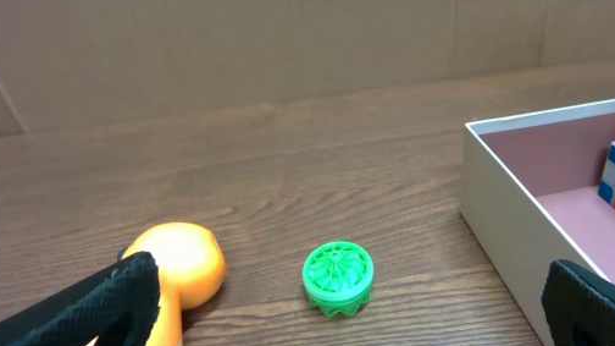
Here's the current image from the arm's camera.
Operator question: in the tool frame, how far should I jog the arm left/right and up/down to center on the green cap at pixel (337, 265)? 0.5 inches to the left; 5.5 inches down
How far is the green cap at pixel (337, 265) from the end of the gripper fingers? approx. 7.9 inches
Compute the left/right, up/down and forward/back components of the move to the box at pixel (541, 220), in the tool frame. 4.1 inches to the right; 2.7 inches down; 4.2 inches forward
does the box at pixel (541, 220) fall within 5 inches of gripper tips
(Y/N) N
